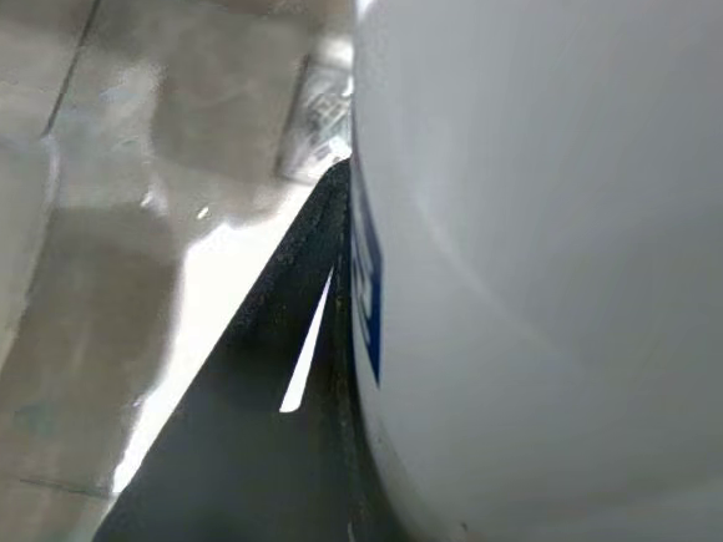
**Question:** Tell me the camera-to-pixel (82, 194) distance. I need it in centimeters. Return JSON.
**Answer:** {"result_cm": 59.9}

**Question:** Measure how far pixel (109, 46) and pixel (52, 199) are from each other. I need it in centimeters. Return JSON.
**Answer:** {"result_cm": 12.4}

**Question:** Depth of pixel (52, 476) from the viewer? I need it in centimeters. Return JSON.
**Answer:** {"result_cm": 56.3}

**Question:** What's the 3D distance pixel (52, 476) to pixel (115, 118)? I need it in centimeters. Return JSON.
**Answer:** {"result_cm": 25.3}

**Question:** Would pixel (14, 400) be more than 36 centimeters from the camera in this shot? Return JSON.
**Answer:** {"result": true}

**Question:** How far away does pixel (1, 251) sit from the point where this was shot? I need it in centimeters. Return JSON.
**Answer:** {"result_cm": 57.3}

